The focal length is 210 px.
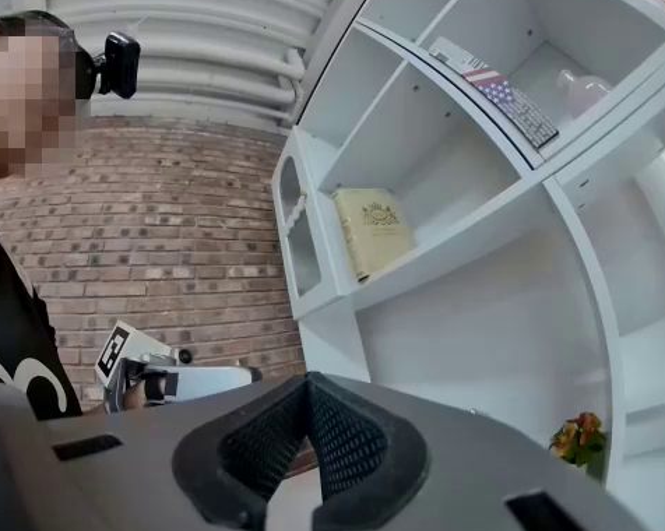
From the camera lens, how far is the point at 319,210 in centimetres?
56.2

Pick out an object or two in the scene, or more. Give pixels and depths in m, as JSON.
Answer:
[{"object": "book", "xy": [372, 231], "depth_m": 0.466}]

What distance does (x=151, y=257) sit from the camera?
2.058 ft

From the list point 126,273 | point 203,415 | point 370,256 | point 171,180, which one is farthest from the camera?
point 171,180

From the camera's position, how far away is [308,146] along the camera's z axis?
679 mm

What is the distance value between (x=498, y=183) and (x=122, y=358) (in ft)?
2.231

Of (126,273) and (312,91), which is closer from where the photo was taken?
(126,273)

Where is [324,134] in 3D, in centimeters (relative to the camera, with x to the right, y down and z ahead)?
(-2.1, -50.6, 74.6)

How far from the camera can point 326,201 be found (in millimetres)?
591

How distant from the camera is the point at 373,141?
0.478m

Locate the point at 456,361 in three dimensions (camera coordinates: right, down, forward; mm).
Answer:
(351, 264, 530)

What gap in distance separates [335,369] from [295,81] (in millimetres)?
1624

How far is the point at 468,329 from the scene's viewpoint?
0.511m

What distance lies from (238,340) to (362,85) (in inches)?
38.88

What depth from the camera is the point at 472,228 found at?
0.269 m

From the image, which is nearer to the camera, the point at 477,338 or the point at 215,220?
the point at 477,338

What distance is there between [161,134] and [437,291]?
1.501m

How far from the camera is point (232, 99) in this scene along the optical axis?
101.8 centimetres
